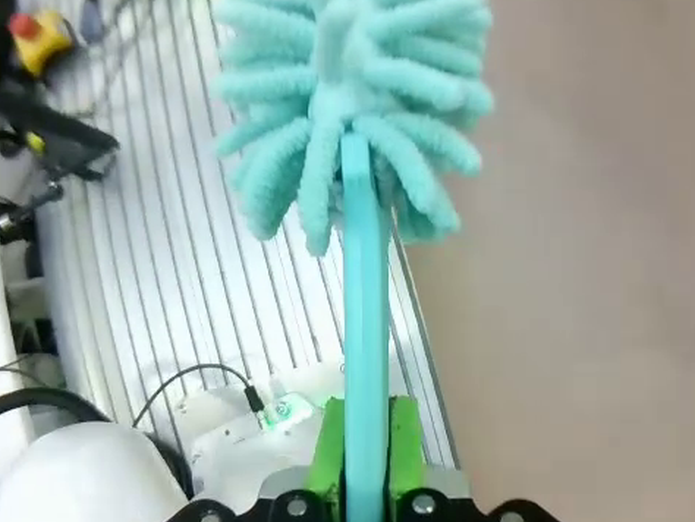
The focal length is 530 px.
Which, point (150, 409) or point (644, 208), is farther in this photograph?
point (150, 409)

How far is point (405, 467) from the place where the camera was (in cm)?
11.5

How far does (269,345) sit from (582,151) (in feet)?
1.299

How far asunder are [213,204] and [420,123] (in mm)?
545

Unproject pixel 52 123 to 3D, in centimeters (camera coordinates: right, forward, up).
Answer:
(-28.8, 45.2, 13.7)

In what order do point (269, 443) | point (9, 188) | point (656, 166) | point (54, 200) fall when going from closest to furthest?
point (656, 166)
point (269, 443)
point (54, 200)
point (9, 188)

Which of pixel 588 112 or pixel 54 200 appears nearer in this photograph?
pixel 588 112

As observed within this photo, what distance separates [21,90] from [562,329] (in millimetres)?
829

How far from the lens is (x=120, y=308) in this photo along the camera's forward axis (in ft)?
2.135

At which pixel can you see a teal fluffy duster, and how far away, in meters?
[355,62], 0.113 meters

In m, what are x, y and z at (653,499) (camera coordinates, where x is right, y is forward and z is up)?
(0.261, 0.366, -0.200)

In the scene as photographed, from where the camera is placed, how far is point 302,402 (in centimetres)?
55.9

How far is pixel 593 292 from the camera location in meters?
0.395

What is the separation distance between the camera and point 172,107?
656 mm

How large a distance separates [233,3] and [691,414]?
443mm

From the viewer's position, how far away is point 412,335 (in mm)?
543

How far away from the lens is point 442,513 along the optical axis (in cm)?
9.9

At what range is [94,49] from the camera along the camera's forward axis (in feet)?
2.282
